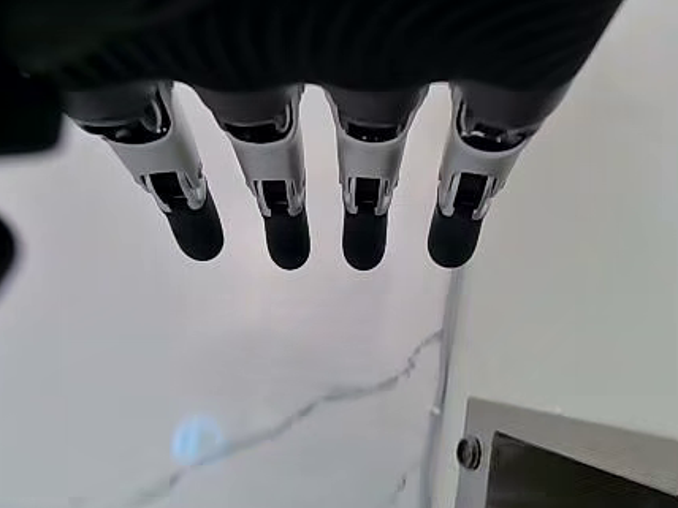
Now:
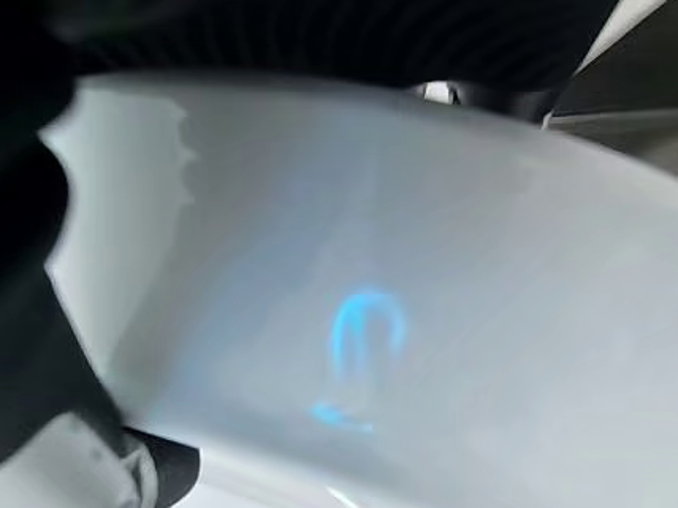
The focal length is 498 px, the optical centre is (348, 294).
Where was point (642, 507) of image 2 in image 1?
out of view
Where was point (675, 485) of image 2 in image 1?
out of view
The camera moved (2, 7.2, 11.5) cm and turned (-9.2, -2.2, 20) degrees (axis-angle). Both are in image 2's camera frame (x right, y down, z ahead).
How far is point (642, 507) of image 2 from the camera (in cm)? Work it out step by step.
Same point in image 1: out of view, so can't triangulate
Estimated depth ≈ 8.0 cm
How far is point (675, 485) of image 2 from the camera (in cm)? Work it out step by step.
Same point in image 1: out of view, so can't triangulate
Estimated depth ≈ 7.8 cm
